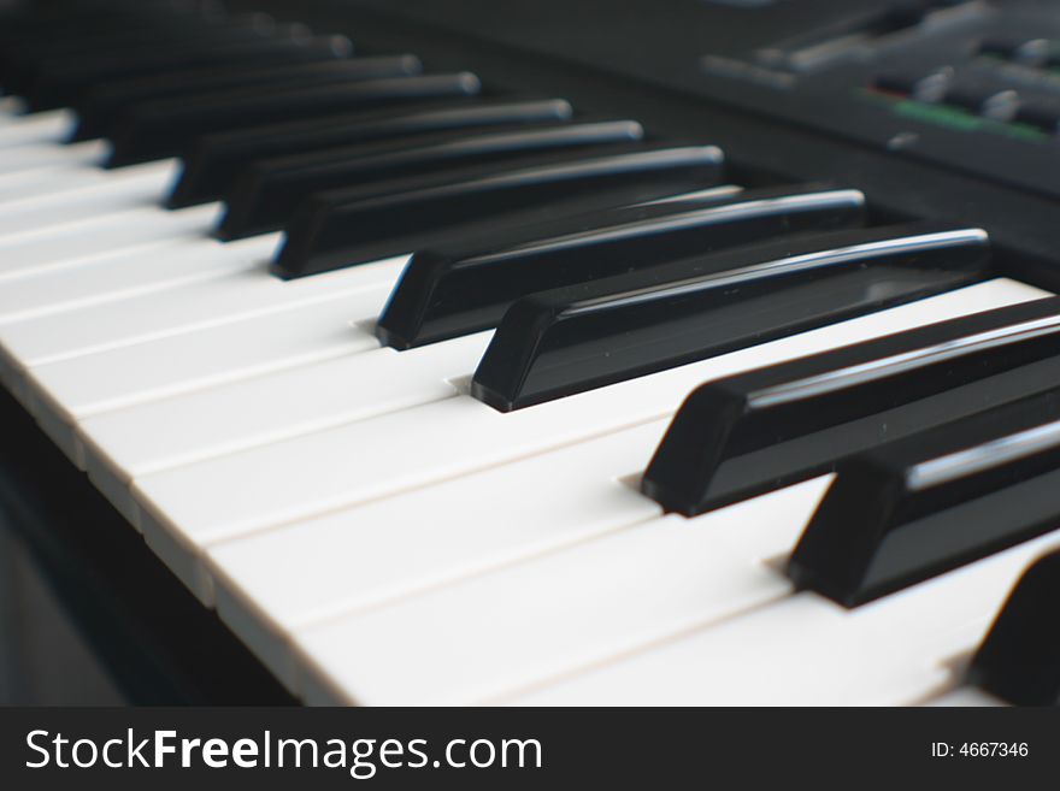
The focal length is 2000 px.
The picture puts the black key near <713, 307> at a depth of 294 millimeters.
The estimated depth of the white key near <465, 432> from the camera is 269 millimeters.
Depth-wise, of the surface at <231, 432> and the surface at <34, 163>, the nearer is the surface at <231, 432>.
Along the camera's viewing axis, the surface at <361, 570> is 239 millimeters out.
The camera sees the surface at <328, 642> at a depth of 227 millimeters.
